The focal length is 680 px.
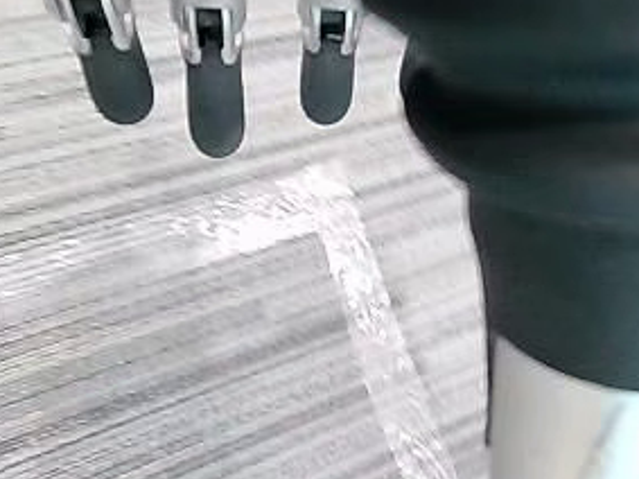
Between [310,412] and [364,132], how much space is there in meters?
0.266

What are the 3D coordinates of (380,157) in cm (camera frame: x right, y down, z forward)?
(5.9, -8.0, 65.9)

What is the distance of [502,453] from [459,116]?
0.149 ft

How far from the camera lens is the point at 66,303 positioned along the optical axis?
0.549m

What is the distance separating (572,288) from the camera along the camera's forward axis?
0.068 metres

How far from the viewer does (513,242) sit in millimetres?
70

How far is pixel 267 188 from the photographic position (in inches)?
24.32

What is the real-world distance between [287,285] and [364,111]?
0.185 metres

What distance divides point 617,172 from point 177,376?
54.2 centimetres

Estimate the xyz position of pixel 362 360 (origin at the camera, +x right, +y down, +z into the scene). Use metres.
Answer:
(0.039, 0.110, 0.623)

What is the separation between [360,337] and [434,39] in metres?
0.571

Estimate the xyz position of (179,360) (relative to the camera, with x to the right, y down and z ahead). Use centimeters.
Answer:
(-11.7, 10.0, 57.1)

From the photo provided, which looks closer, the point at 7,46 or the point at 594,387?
the point at 594,387

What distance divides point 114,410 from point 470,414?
0.329 m

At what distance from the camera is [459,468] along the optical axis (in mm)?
640

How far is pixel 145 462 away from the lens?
55.1 cm

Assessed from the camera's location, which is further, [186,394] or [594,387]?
[186,394]

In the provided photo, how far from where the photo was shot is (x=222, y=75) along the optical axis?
17.9 cm

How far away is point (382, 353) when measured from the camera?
2.072 feet

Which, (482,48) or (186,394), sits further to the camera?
(186,394)

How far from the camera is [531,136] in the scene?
6.3 cm
